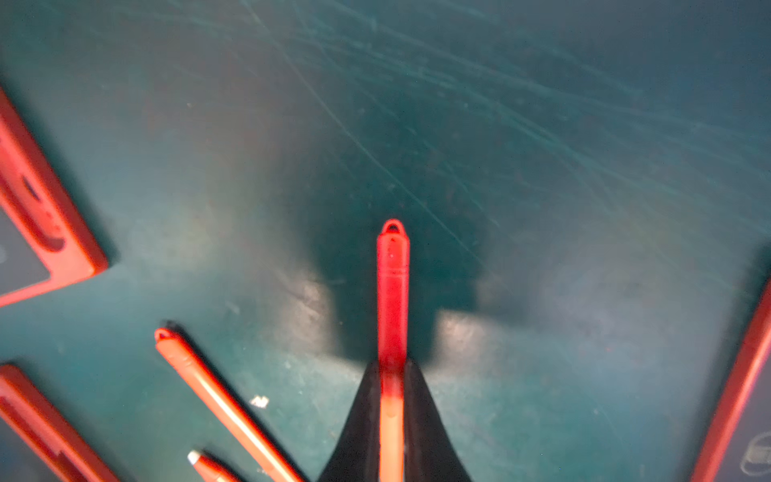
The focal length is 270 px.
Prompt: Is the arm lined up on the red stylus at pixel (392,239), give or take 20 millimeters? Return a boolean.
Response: False

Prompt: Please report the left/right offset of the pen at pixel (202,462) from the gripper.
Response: It's 3 inches left.

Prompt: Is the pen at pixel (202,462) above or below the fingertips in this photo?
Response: The pen at pixel (202,462) appears below the fingertips in the photo.

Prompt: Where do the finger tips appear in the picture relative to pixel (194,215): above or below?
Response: The finger tips appear below pixel (194,215) in the picture.

